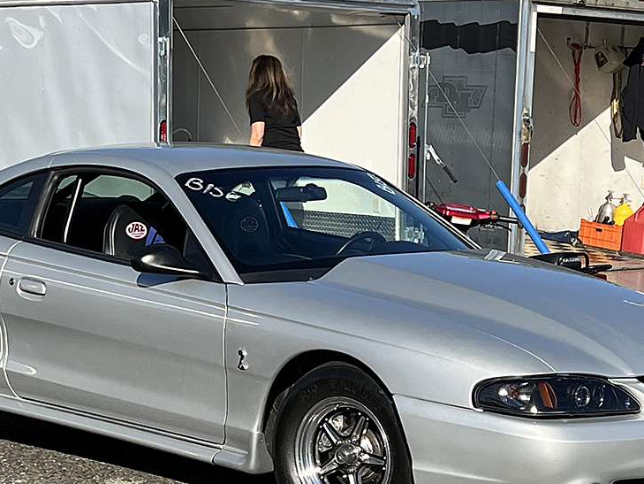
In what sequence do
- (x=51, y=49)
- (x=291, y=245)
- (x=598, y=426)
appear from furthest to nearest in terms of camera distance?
(x=51, y=49)
(x=291, y=245)
(x=598, y=426)

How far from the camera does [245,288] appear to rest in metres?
5.61

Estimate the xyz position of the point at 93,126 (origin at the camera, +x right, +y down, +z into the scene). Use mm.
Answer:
(-1657, -837, 10001)

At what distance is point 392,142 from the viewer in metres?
12.0

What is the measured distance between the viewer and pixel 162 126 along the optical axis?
961 centimetres

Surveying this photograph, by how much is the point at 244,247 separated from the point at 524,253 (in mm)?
7431

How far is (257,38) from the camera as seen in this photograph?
1439 centimetres

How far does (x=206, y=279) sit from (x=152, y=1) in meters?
4.19

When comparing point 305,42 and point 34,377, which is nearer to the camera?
point 34,377

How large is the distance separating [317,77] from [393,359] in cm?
847

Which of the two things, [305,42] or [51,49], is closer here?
[51,49]

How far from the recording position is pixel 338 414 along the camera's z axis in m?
5.28

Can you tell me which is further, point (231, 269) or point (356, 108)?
point (356, 108)

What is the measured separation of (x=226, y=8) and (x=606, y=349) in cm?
1014

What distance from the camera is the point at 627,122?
49.5 feet

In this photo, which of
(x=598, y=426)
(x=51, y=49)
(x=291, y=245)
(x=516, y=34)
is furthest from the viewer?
(x=516, y=34)

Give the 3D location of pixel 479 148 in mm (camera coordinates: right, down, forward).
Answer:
(1430, -851, 12562)

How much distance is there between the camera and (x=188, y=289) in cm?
574

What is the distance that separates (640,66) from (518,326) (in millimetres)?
10319

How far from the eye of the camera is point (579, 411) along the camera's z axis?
4881 mm

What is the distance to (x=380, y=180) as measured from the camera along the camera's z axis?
710 cm

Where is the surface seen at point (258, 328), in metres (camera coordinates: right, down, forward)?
(-0.25, 0.34, 5.46)

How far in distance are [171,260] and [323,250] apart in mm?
728
